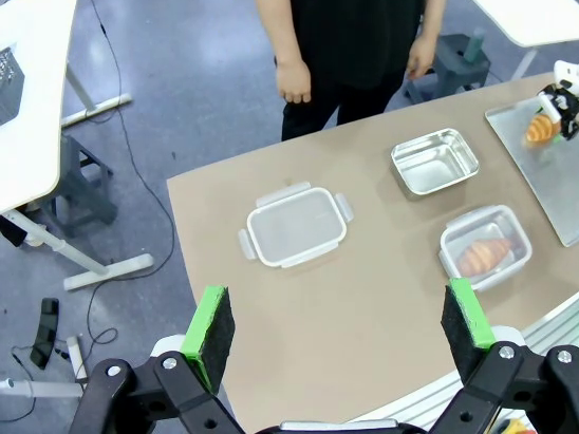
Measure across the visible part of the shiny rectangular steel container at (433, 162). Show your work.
Real size: about 12.7 cm
Edge pixels: (425, 135), (444, 187)
Size in pixels = sqrt((444 - 425)^2 + (187 - 135)^2) = 55 px
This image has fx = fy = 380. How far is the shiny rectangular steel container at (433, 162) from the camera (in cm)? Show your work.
Distance from the camera = focal length * real size / size in pixels = 380 * 12.7 / 55 = 87.7 cm
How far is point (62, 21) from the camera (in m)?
1.055
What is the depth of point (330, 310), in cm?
70.8
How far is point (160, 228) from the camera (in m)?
1.663
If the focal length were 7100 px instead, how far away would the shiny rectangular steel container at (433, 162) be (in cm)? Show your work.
Distance from the camera = focal length * real size / size in pixels = 7100 * 12.7 / 55 = 1639.5 cm
